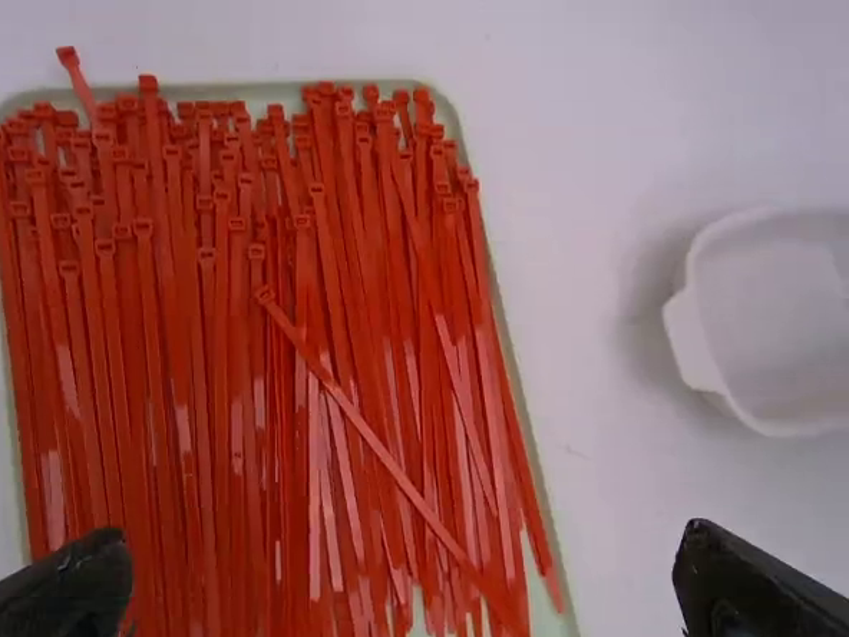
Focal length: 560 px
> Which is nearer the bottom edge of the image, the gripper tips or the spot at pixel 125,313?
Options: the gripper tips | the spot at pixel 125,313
the gripper tips
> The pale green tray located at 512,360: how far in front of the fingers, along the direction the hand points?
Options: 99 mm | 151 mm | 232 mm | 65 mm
232 mm
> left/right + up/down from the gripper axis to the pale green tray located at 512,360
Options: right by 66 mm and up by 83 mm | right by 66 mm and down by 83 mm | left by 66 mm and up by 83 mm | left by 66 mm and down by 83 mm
right by 66 mm and down by 83 mm
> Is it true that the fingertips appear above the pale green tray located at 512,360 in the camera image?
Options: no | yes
no
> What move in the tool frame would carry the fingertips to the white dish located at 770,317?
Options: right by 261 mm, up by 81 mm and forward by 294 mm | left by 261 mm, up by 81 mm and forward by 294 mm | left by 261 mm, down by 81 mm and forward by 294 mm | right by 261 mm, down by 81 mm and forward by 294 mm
right by 261 mm, down by 81 mm and forward by 294 mm
